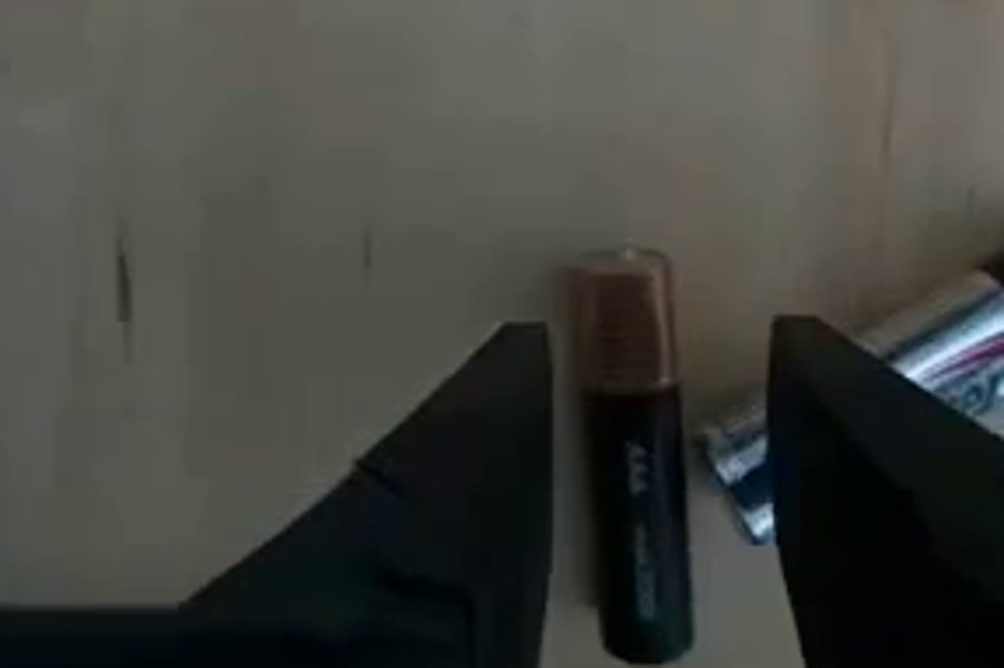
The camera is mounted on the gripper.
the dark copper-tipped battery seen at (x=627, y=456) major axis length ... 4.5 cm.
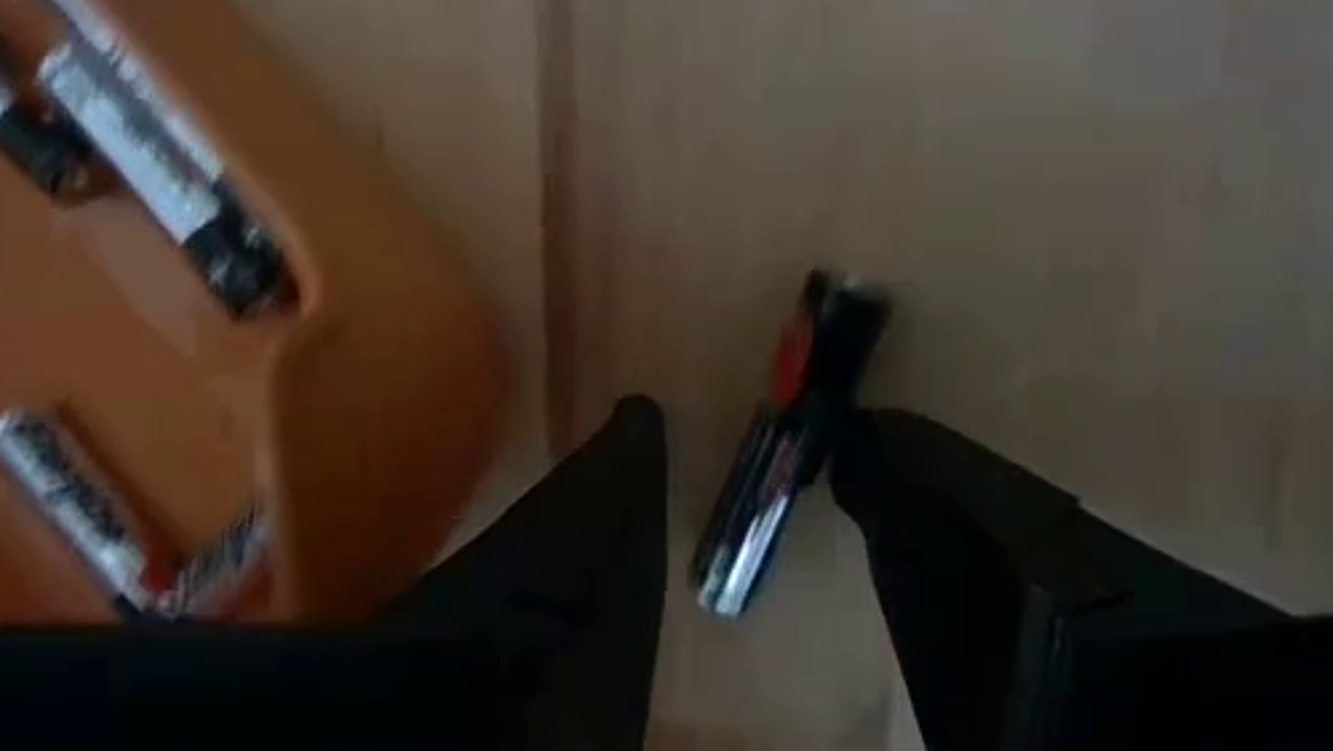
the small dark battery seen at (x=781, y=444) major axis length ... 4.7 cm.
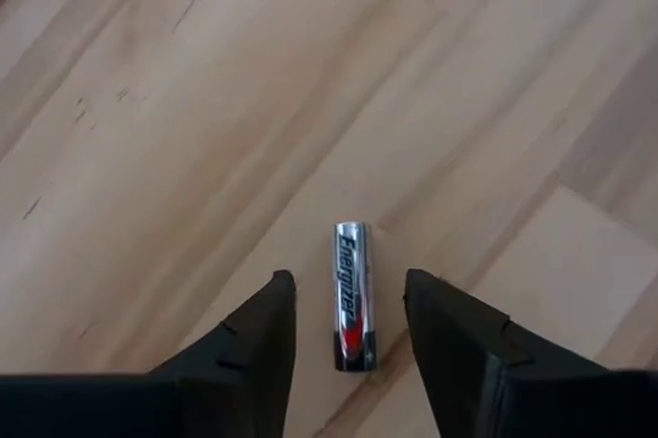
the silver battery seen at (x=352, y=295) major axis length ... 5.0 cm.
